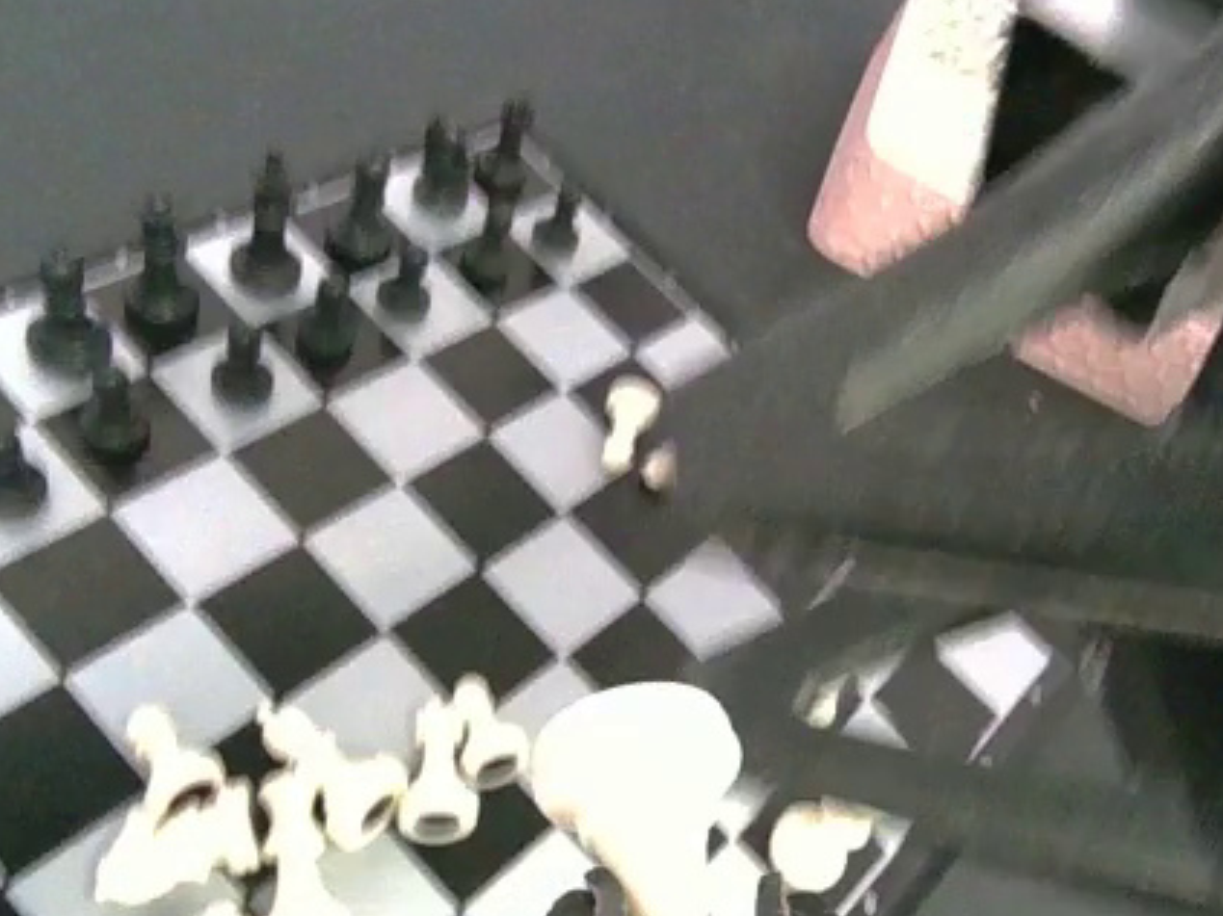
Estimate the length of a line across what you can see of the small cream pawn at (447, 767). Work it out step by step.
Actual span: about 3.1 cm
Opposite edges: (432, 844), (459, 711)
Apparent span = sqrt((459 - 432)^2 + (844 - 711)^2) = 136 px
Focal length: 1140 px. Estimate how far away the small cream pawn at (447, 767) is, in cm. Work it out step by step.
Depth = focal length * actual span / apparent span = 1140 * 3.1 / 136 = 26.0 cm
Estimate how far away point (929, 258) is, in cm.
9.9
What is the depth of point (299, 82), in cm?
39.3
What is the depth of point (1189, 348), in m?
0.434
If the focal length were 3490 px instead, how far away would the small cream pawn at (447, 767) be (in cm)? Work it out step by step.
Depth = focal length * actual span / apparent span = 3490 * 3.1 / 136 = 79.6 cm
